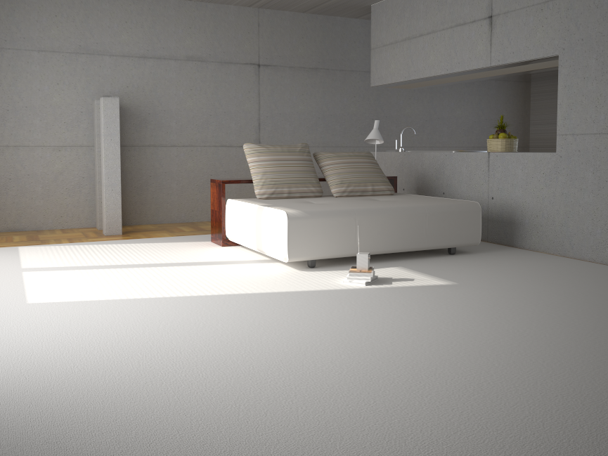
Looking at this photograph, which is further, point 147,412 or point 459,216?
point 459,216

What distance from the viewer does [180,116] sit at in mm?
8750

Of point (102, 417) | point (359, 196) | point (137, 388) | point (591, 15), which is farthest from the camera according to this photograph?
point (359, 196)

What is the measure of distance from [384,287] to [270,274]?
103cm

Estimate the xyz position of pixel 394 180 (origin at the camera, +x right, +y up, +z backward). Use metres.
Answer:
(1.11, 0.59, -7.58)

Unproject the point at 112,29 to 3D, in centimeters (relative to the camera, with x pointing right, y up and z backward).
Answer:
(-257, 267, -821)

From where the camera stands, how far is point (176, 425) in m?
2.40

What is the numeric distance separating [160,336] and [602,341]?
2.42 metres

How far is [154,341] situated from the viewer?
11.3 feet

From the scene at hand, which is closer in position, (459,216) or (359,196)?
(459,216)

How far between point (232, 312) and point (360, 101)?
6636mm

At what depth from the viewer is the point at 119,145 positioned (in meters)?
7.51

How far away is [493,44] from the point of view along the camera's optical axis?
671cm

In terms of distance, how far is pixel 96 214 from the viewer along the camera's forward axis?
26.9ft

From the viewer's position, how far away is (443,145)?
10.8 meters

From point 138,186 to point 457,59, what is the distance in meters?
4.55

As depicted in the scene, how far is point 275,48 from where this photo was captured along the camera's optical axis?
30.3 feet

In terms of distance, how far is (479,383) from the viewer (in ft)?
9.20

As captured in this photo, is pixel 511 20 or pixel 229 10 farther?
pixel 229 10

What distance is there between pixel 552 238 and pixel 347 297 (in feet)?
9.23

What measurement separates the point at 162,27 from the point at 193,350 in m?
6.39

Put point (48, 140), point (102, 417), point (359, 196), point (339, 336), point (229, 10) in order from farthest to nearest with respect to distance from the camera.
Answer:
1. point (229, 10)
2. point (48, 140)
3. point (359, 196)
4. point (339, 336)
5. point (102, 417)

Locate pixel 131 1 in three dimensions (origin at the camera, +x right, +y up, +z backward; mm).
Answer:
(-2335, 3076, -8276)
